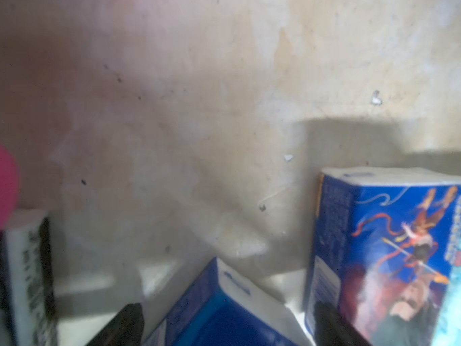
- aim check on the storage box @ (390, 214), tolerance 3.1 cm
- No
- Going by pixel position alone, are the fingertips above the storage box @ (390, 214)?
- No
